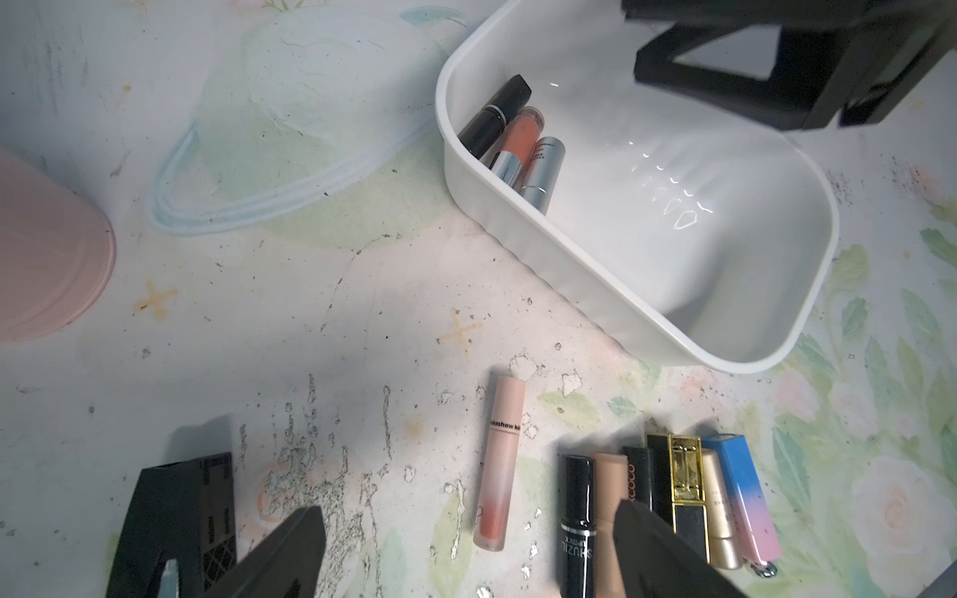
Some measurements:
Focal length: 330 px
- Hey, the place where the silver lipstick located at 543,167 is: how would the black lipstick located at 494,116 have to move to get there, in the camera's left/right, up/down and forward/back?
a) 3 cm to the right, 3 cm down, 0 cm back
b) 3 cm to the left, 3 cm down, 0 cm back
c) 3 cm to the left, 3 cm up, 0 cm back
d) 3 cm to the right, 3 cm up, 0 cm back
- a) 3 cm to the right, 3 cm down, 0 cm back
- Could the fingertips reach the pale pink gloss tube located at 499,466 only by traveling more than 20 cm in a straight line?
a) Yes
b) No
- b) No
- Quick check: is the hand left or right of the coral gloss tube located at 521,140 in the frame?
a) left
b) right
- a) left
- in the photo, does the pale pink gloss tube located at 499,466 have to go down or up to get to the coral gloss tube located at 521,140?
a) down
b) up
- b) up
